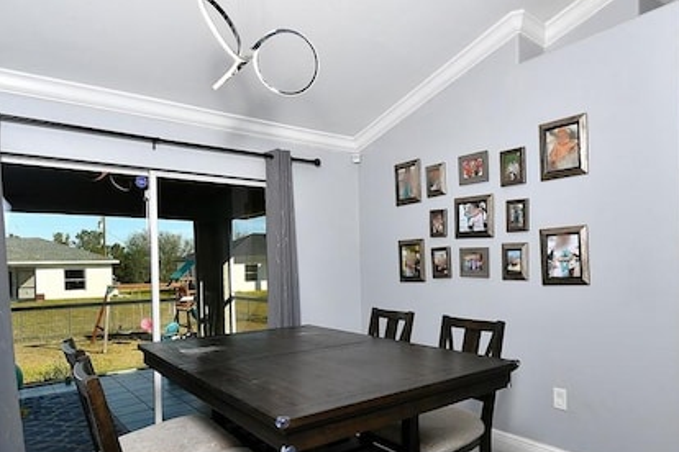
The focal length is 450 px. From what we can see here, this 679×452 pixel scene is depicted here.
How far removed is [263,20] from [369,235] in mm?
2031

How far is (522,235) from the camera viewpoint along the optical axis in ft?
9.13

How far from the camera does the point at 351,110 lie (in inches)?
151

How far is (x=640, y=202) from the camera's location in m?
2.22

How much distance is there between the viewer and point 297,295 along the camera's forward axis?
3.74 meters

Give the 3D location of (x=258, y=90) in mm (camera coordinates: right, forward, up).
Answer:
(-557, 3410, 945)

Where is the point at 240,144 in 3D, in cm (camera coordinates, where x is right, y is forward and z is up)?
(-76, 374, 62)

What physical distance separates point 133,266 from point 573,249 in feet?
9.41

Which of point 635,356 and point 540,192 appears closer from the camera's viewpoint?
point 635,356

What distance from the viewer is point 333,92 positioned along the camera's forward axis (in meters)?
3.56

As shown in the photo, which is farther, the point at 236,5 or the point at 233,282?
the point at 233,282

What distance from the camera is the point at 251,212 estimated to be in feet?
12.9

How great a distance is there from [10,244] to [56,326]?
1.91 ft

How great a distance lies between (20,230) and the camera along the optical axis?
2.92 meters

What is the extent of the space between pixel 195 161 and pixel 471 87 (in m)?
2.07

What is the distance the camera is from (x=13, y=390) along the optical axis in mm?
2593

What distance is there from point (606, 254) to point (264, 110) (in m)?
2.60

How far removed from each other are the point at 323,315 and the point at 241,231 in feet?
3.30

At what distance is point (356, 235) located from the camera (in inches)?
169

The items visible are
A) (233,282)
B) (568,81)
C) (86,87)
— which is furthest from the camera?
(233,282)

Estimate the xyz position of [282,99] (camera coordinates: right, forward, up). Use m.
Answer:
(-0.40, 3.55, 0.93)

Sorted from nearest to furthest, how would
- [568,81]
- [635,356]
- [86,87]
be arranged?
[635,356] < [568,81] < [86,87]
